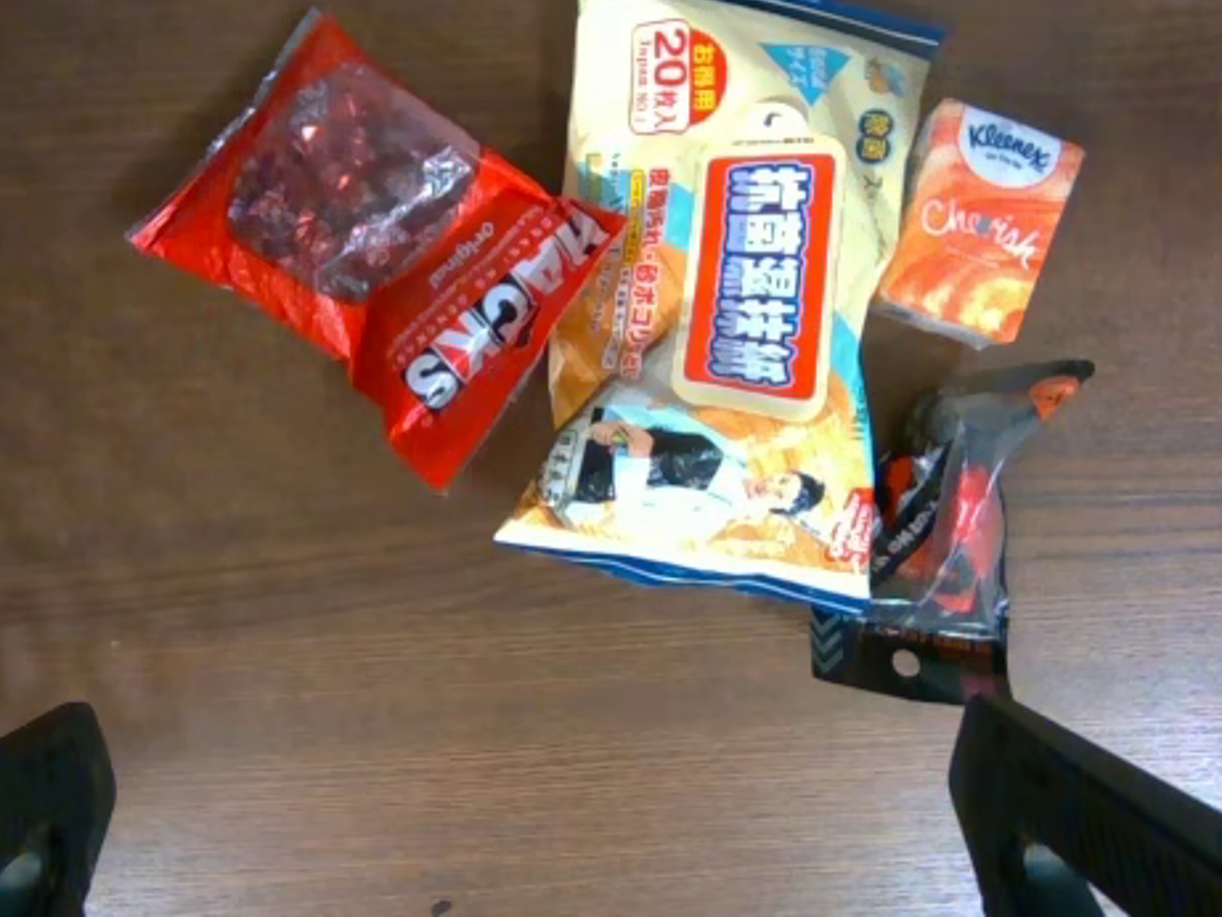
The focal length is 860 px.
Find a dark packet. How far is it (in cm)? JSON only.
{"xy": [921, 650], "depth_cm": 31.8}
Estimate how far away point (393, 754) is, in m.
0.337
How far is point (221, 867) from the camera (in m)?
0.339
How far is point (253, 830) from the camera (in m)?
0.339
